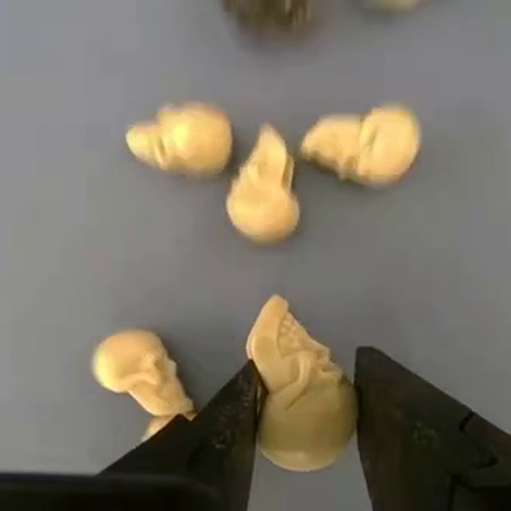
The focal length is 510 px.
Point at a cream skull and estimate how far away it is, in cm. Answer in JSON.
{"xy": [133, 365], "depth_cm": 11.3}
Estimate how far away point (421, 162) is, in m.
0.12
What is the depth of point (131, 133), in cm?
12.2
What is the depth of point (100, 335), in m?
0.13
